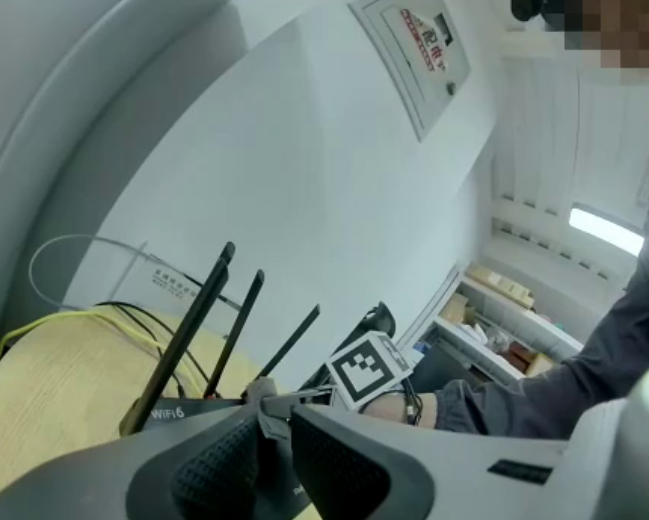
Does the camera see pixel x=305, y=222 from a shorter distance than pixel x=218, y=117? Write 1 for yes and 0 for no. Answer: 0
Does the camera see pixel x=148, y=126 from a shorter distance than pixel x=145, y=263? Write 1 for yes and 0 for no. Answer: 1
Does the camera see pixel x=290, y=492 from a shorter distance than pixel x=189, y=176? Write 1 for yes and 0 for no. Answer: 1
Find the depth of pixel x=234, y=115. Answer: 16.6 inches
how far pixel x=145, y=263 from pixel x=234, y=115 Answer: 14.5 inches
Next, the distance between pixel x=290, y=492 and pixel x=148, y=126. Answer: 24.8 inches
